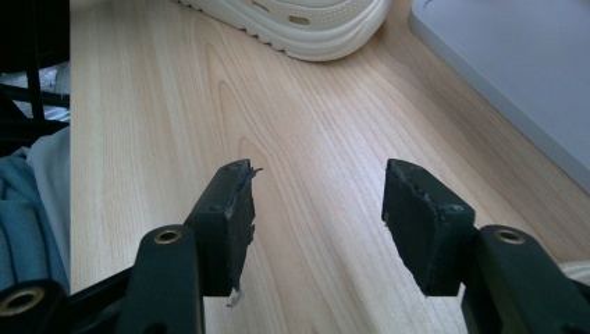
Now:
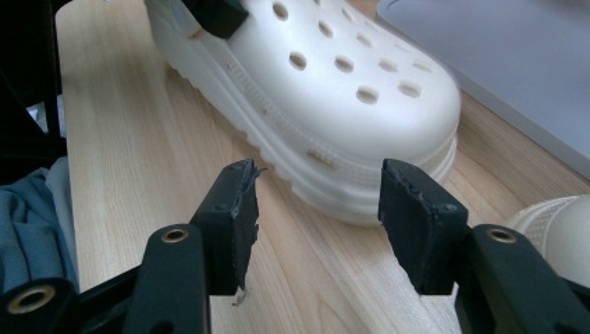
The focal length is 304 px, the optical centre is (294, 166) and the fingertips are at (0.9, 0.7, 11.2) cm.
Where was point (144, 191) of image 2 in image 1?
[143, 186]
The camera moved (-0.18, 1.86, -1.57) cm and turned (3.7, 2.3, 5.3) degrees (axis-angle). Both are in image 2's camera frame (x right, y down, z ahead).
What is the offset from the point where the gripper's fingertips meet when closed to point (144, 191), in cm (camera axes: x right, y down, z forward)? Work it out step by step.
Match in image 1: (143, 186)
Lens distortion: small
With the camera's turn undone = (143, 186) rotated by (-3.7, -2.3, -5.3) degrees = (130, 221)
Parallax in y = 221 - 191 = 30 px
Pixels from centre = 221 - 166 = 55 px
Depth = (focal length * move down - pixels from centre * move ahead) / parallax = (304 * 1.86 - 55 * (-1.57)) / 30 = (565.44 - (-86.35)) / 30 = 651.79 / 30 = 21.7 cm
Right of the camera = (x - centre x) * depth / focal length = (144 - 294) * 21.7 / 304 = -10.7 cm
Down from the camera = (y - centre y) * depth / focal length = (191 - 166) * 21.7 / 304 = 1.8 cm
Offset = (right, down, depth) - fingertips = (-10.7, 1.8, 21.7) - (0.9, 0.7, 11.2) = (-11.6, 1.1, 10.5) cm
Would closing now pinch that exact spot? no
